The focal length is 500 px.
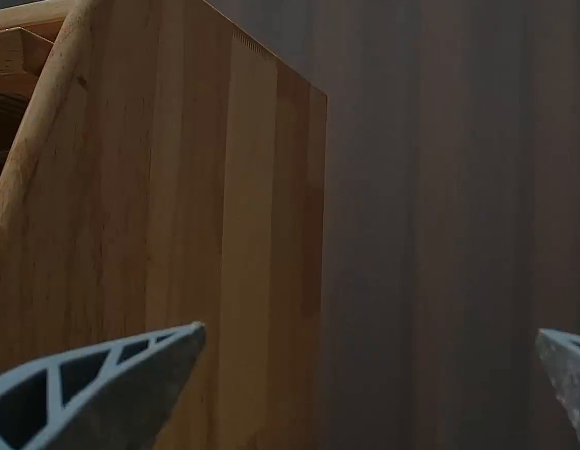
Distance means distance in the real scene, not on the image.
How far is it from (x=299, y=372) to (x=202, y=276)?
185 millimetres

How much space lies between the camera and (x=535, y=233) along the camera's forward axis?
855mm

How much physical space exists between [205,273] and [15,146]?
0.132 meters

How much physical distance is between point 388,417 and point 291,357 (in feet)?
2.015

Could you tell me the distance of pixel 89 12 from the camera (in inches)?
8.16

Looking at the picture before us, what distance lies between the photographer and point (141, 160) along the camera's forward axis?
0.792 feet

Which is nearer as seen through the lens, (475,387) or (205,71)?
(205,71)

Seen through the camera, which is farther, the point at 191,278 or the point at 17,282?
the point at 191,278

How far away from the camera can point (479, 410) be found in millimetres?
883

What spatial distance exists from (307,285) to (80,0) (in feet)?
0.991

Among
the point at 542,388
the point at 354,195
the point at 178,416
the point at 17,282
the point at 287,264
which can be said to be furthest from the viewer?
the point at 354,195

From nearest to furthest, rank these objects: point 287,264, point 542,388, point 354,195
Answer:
1. point 287,264
2. point 542,388
3. point 354,195

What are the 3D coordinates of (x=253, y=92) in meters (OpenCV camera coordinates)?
(-0.027, -0.089, 0.342)

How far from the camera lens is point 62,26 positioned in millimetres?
208

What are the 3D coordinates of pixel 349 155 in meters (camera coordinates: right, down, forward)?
(0.114, -0.140, 1.005)

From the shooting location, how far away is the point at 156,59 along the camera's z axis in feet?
0.807

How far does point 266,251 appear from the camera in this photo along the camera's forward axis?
37.1 centimetres

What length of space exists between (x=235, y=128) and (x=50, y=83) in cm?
13.8

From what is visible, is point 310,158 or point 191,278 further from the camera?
point 310,158

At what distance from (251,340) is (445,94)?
741mm

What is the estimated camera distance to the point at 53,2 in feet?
0.771

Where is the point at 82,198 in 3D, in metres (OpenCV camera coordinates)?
(-0.085, -0.010, 0.209)

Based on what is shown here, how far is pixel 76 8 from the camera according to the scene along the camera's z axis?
0.681 ft
